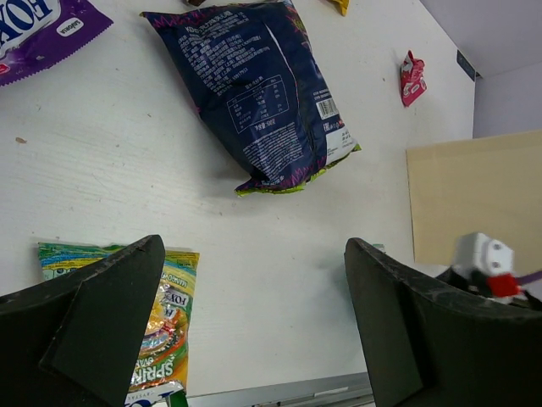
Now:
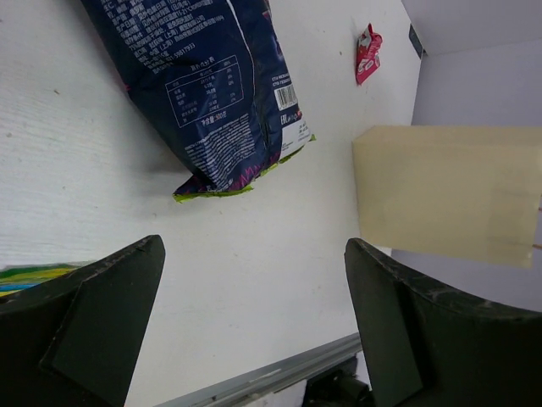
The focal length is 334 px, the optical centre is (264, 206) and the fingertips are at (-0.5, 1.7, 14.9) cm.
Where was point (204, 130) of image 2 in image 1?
[257, 133]
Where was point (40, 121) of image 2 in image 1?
[137, 136]
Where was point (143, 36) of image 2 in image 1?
[209, 67]
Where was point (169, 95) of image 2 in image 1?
[230, 110]
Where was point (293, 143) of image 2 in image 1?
[338, 149]
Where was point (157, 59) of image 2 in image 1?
[220, 83]
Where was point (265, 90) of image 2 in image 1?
[308, 103]
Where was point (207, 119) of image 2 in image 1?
[260, 125]
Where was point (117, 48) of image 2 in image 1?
[191, 79]
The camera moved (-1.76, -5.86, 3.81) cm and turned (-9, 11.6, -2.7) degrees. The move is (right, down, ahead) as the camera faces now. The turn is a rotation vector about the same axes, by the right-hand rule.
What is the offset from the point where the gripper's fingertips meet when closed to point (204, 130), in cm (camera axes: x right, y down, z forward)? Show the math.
In image 1: (257, 133)
Lens distortion: small
Without the rotation = (257, 133) rotated by (9, -11.6, 2.7) degrees = (191, 71)
Parallax in y = 71 - 130 = -59 px
Pixels from centre = 71 - 206 = -135 px
Depth = (focal length · move down - pixels from centre · move ahead) / parallax = (334 · (-5.86) - (-135) · 3.81) / (-59) = (-1957.24 - (-514.35)) / (-59) = -1442.89 / (-59) = 24.5 cm
Right of the camera = (x - centre x) · depth / focal length = (204 - 264) · 24.5 / 334 = -4.4 cm
Down from the camera = (y - centre y) · depth / focal length = (130 - 206) · 24.5 / 334 = -5.6 cm
From the fingertips = (right, down, depth) - fingertips = (-4.4, -5.6, 24.5) - (-0.5, 1.7, 14.9) = (-3.9, -7.3, 9.6) cm
Between the fingers? no
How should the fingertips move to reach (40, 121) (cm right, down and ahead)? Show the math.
In image 1: (137, 136)
Lens distortion: small
Without the rotation = (137, 136) rotated by (9, -11.6, 2.7) degrees = (48, 59)
Parallax in y = 59 - 121 = -62 px
Pixels from centre = 59 - 206 = -147 px
Depth = (focal length · move down - pixels from centre · move ahead) / parallax = (334 · (-5.86) - (-147) · 3.81) / (-62) = (-1957.24 - (-560.07)) / (-62) = -1397.17 / (-62) = 22.5 cm
Right of the camera ≈ -15.3 cm
Down from the camera ≈ -5.8 cm
From the fingertips = (right, down, depth) - fingertips = (-15.3, -5.8, 22.5) - (-0.5, 1.7, 14.9) = (-14.8, -7.5, 7.6) cm
Between the fingers? no
